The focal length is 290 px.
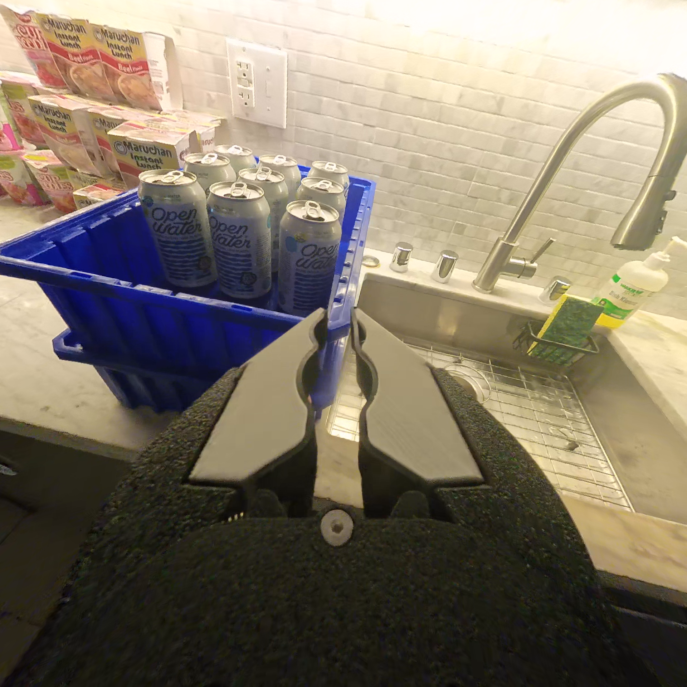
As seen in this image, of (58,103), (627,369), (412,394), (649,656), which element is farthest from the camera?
(627,369)

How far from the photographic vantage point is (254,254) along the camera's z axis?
327 mm

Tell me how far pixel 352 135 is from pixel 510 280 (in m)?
0.513

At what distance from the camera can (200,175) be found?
1.181ft

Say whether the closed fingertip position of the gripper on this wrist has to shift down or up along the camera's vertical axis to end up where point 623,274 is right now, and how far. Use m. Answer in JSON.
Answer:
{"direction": "up", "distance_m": 0.129}

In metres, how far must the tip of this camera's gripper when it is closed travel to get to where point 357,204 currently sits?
0.428

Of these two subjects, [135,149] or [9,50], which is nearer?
[135,149]

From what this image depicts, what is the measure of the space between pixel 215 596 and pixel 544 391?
855mm

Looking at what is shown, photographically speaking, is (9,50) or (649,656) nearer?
(649,656)

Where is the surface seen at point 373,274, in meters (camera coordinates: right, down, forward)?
(0.068, -0.160, 0.667)

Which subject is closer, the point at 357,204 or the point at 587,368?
the point at 357,204

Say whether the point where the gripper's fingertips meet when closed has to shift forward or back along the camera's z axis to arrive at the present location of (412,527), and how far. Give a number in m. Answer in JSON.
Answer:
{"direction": "back", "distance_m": 0.101}

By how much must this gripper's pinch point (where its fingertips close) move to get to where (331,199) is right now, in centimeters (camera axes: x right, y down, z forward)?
(-1.5, -16.4, 20.3)

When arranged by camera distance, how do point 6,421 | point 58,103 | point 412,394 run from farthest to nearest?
point 58,103 > point 6,421 > point 412,394

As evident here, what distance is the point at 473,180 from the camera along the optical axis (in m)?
0.615

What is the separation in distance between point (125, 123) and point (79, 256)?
32.4 cm

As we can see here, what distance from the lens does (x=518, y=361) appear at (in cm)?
75.3

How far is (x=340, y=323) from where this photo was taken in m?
0.204

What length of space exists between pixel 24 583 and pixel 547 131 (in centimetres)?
170.5

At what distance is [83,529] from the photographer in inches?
35.81

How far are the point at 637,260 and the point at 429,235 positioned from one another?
471 millimetres

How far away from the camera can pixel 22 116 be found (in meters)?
0.600

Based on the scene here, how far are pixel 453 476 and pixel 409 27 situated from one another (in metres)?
0.709

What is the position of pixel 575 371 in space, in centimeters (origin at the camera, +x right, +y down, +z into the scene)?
(58.2, 7.0, 72.3)

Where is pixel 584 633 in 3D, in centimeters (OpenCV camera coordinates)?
(3.4, 4.2, 4.1)

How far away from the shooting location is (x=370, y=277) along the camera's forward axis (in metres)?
0.674

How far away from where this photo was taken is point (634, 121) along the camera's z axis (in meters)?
0.511
